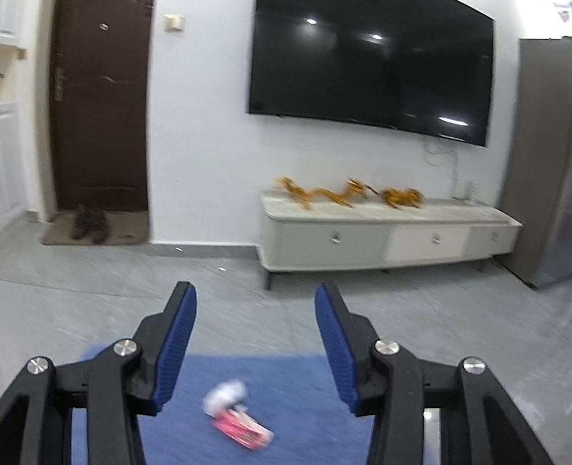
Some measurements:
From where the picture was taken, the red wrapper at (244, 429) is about 37.2 centimetres away.
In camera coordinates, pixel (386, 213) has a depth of 152.6 centimetres.
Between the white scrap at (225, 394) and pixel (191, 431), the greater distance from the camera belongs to the white scrap at (225, 394).
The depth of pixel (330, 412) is 44.2 centimetres.
